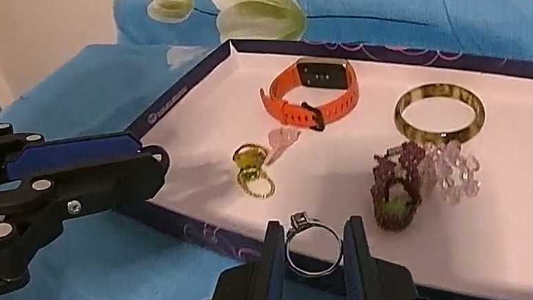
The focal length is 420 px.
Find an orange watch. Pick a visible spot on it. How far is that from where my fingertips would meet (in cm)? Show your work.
Where the fingertips would meet: pixel (314, 245), depth: about 12.9 cm
Orange watch: pixel (310, 72), depth: about 32.6 cm
Ahead = object depth - fingertip depth = 32.6 - 12.9 = 19.7 cm
Right of the fingertips: about -0.2 cm
Down from the fingertips: about -8.2 cm
Straight-line distance = sqrt(ahead^2 + right^2 + down^2) = sqrt(19.7^2 + (-0.2)^2 + (-8.2)^2) = 21.3 cm
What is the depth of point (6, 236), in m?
0.089
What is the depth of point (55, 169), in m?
0.127
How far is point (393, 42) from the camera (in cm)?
37.9
